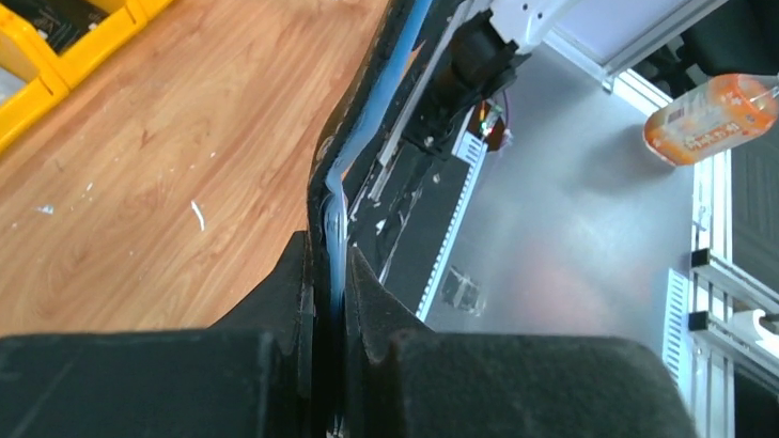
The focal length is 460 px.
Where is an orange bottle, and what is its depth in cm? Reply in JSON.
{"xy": [725, 113], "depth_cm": 67.0}
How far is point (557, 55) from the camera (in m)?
0.793
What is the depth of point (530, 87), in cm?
73.4
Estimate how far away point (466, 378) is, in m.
0.032
